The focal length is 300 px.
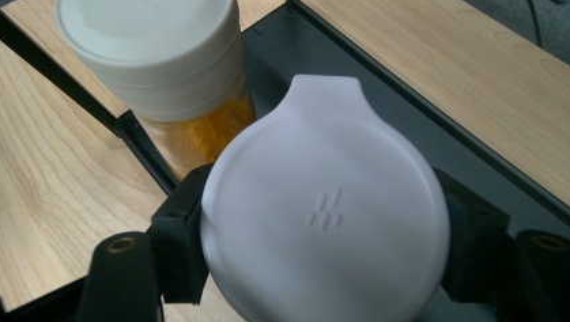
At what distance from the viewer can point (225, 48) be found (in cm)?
9.7

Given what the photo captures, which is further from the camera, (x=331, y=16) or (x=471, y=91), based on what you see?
(x=331, y=16)

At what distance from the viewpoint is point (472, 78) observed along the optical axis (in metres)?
0.268

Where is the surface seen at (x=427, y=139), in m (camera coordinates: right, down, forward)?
(0.112, -0.017, 0.231)

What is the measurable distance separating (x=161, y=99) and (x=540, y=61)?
0.339m

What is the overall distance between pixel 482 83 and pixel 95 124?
340mm

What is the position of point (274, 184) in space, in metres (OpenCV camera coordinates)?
(-0.002, 0.005, 0.061)

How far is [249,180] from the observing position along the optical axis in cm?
6.2

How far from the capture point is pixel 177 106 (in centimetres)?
10.6

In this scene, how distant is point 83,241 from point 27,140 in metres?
0.104

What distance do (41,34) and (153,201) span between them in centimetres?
21.3

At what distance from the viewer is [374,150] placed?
6.4 cm

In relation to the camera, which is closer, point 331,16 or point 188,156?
point 188,156

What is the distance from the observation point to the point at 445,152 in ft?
0.744

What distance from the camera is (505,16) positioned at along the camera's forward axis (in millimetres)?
1131

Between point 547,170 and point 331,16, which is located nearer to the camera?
point 547,170

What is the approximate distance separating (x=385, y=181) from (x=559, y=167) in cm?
26.5

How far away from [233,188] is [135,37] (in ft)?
0.192

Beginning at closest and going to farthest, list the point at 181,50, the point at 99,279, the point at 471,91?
the point at 99,279
the point at 181,50
the point at 471,91

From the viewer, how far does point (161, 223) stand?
0.063 m

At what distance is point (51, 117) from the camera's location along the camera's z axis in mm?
249

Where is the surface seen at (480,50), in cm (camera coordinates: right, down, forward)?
(18.7, -10.5, 28.0)

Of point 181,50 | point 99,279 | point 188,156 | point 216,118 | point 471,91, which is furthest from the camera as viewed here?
point 471,91
